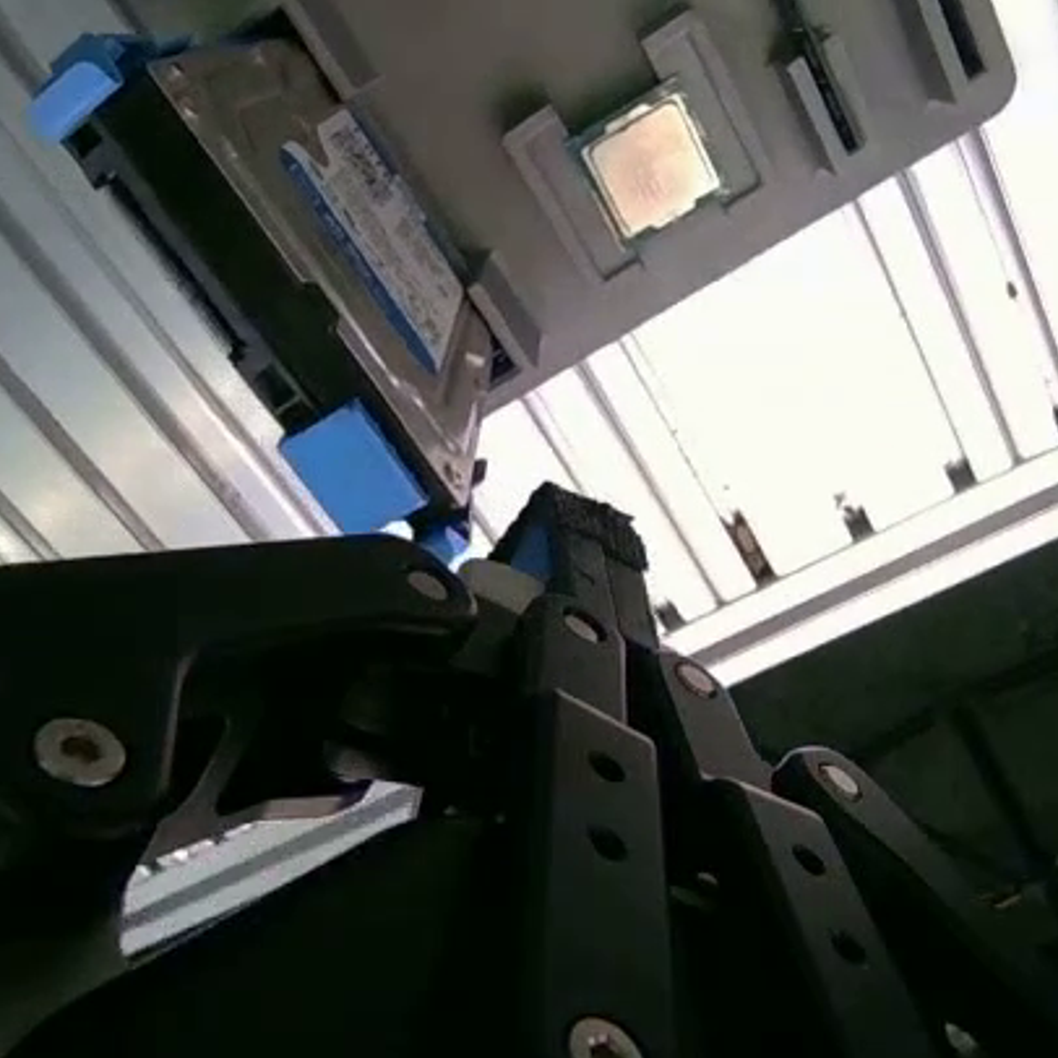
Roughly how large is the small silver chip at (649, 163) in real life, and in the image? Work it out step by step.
Real span ≈ 3.4 cm
Endpoints: (624, 113), (677, 218)
Apparent span = sqrt((677 - 624)^2 + (218 - 113)^2) = 118 px
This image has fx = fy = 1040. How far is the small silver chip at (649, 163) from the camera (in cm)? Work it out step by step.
Distance from the camera = focal length * real span / apparent span = 1040 * 3.4 / 118 = 30.0 cm
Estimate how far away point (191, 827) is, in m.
0.097
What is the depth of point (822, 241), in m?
0.337
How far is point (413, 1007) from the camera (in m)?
0.073
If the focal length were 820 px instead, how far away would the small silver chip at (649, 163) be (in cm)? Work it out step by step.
Distance from the camera = focal length * real span / apparent span = 820 * 3.4 / 118 = 23.6 cm
